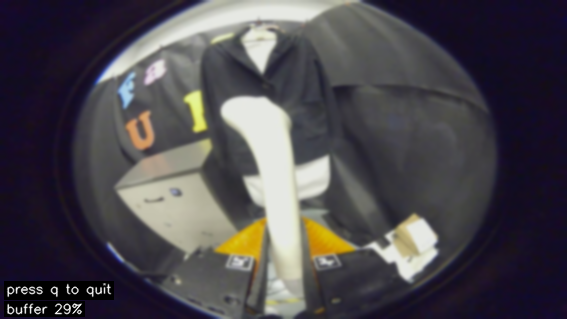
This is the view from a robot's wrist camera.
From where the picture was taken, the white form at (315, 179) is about 52.9 cm away.
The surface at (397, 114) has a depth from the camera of 43.4 cm.
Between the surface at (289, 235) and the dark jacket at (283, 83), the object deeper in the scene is the dark jacket at (283, 83).
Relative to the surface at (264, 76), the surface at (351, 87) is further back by 20.7 cm.
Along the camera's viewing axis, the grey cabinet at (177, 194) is 35.4 cm out.
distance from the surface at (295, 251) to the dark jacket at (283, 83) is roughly 48.6 cm
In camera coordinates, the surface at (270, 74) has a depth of 37.4 cm.
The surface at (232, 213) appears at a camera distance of 50.7 cm.
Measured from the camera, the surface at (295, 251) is 9.6 cm away.
